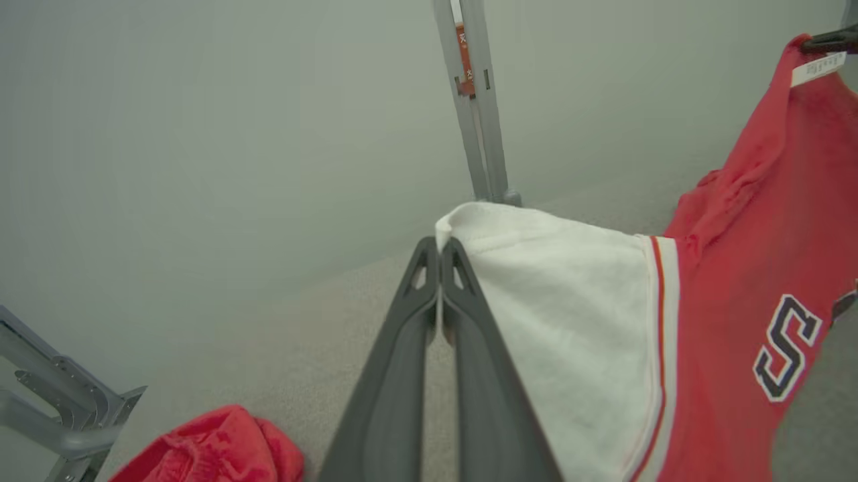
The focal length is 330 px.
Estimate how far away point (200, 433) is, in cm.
25.4
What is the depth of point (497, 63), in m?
0.601
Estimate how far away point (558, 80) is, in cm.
63.8
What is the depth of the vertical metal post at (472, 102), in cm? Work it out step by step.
Physical size ≈ 8.1 cm
Edges: (455, 105), (496, 98)
Size in pixels = √((496 - 455)² + (105 - 98)²) = 42 px
Depth = focal length × physical size / size in pixels = 330 × 8.1 / 42 = 63.6 cm
